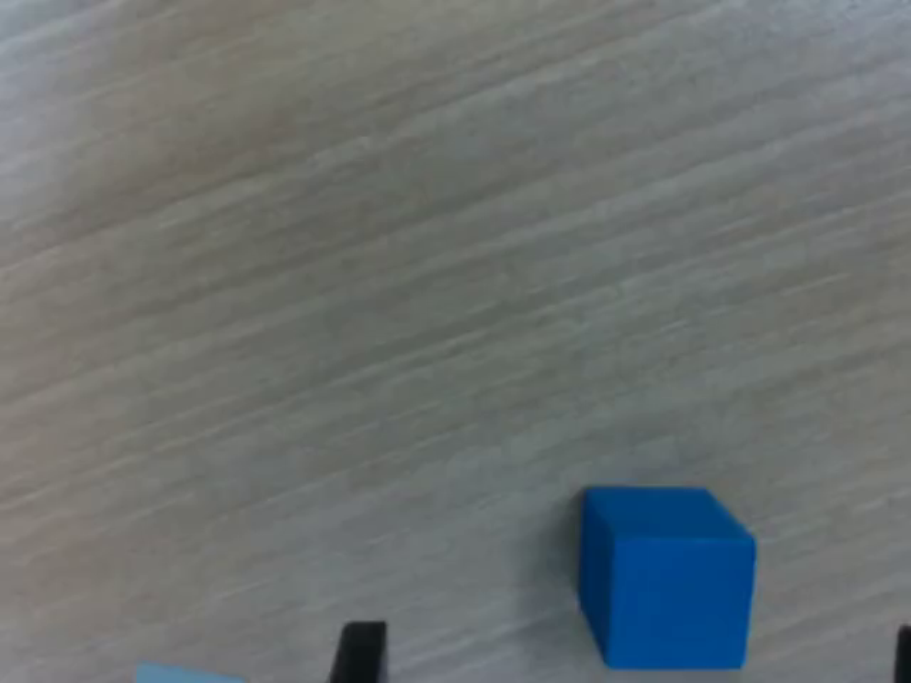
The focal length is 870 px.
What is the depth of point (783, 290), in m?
0.170
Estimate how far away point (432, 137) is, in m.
0.162
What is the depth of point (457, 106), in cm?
16.1
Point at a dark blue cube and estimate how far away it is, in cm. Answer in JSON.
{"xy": [669, 561], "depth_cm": 15.3}
